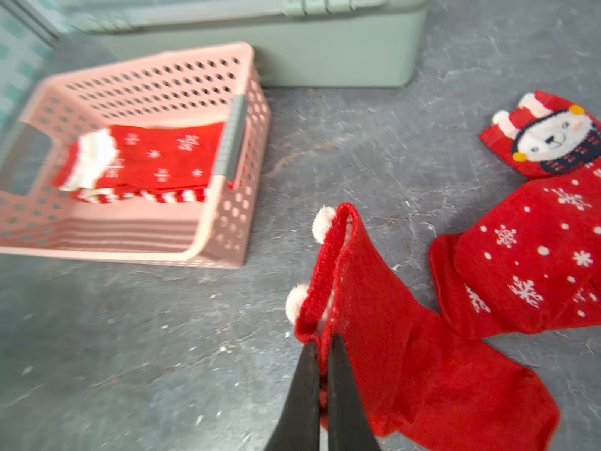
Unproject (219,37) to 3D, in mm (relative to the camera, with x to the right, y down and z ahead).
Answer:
(-86, -189, 274)

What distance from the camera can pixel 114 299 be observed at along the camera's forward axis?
1.006 ft

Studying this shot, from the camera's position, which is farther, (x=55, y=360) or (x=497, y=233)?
(x=55, y=360)

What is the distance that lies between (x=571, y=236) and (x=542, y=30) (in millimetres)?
249

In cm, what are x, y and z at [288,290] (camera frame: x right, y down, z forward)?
(-1.1, 5.8, 25.0)

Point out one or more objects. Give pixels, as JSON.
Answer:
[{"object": "red sock", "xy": [385, 332]}]

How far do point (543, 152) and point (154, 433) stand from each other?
42.2 centimetres

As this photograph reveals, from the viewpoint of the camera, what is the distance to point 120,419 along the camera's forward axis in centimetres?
25.7

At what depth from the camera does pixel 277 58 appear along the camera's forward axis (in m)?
0.283

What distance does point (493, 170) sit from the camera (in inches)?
9.02

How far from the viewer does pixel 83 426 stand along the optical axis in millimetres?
266

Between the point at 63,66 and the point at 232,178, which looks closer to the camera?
the point at 232,178

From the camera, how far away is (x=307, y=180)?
0.284m

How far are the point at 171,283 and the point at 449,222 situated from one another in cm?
29.6

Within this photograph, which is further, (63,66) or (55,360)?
(63,66)

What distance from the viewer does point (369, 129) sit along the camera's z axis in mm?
283

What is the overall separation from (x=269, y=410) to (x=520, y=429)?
18.4 centimetres

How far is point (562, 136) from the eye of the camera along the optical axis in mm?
205
